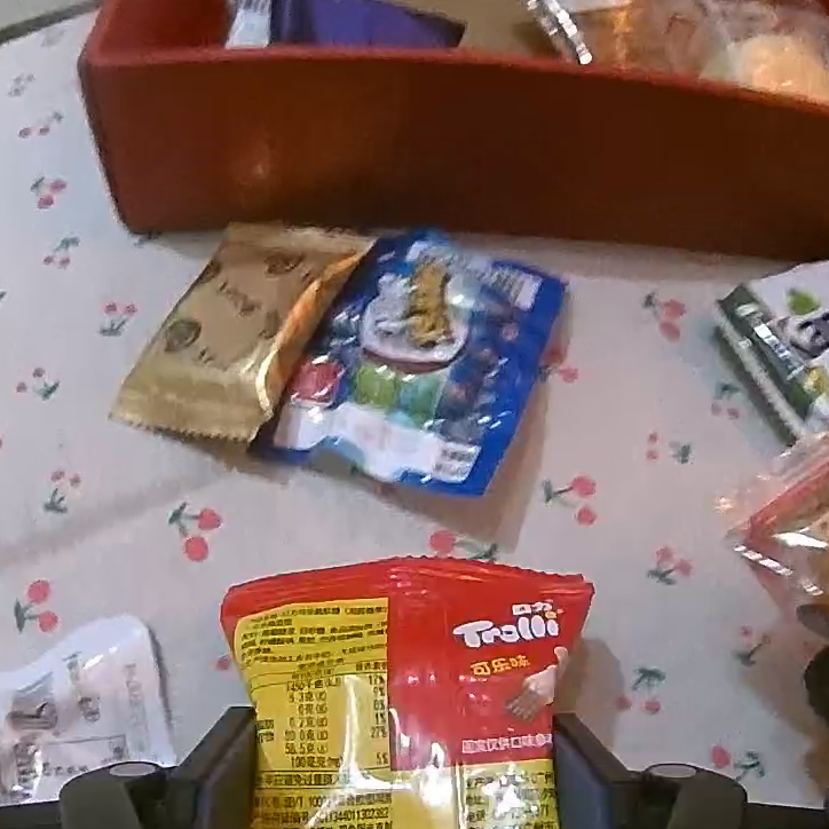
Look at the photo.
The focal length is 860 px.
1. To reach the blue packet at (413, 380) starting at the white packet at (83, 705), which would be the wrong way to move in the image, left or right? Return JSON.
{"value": "left"}
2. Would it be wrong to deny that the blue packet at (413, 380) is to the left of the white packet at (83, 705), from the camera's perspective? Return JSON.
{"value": "no"}
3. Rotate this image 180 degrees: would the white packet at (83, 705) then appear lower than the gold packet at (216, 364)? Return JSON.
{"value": "no"}
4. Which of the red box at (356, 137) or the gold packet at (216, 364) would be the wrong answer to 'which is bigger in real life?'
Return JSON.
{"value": "the gold packet"}
